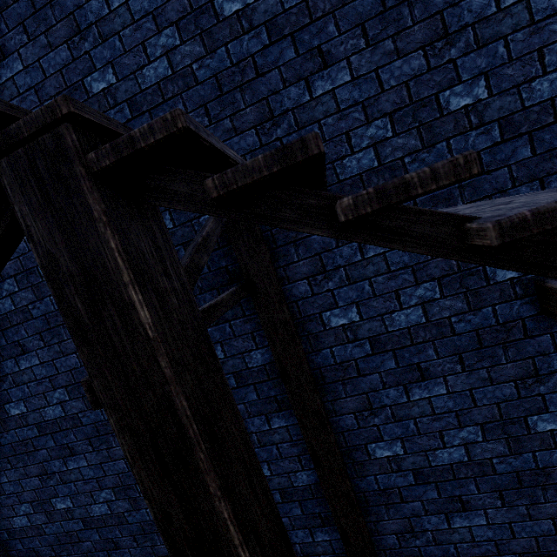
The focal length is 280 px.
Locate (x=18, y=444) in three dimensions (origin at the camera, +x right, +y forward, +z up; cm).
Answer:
(-361, 387, -231)

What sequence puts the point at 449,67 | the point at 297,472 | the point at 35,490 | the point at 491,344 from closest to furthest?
the point at 449,67, the point at 491,344, the point at 297,472, the point at 35,490

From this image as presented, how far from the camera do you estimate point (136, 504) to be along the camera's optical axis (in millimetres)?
3672

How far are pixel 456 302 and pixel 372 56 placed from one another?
225cm

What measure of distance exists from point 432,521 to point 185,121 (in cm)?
418

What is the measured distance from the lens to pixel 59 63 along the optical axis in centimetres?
282

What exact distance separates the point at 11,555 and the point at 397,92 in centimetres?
804

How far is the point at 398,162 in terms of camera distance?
2428 mm

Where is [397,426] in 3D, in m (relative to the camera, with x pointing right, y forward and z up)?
(1.21, 2.84, -1.51)

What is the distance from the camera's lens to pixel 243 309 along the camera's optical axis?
9.60 ft

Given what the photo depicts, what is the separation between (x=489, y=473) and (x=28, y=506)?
6045 millimetres

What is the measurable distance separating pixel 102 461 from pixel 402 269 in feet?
14.4

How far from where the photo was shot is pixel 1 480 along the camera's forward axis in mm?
4066

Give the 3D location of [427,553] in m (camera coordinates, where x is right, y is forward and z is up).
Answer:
(1.62, 3.03, -2.99)

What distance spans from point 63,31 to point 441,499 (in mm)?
6092

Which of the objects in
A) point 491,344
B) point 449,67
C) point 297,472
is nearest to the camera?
point 449,67

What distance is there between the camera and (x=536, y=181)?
89.4 inches

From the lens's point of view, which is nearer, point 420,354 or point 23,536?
point 420,354

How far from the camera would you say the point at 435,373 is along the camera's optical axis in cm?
268

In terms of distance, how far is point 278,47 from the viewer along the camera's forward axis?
244 centimetres

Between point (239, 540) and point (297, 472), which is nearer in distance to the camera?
point (239, 540)

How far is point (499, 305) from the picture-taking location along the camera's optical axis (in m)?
2.48

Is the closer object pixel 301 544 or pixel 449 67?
pixel 449 67
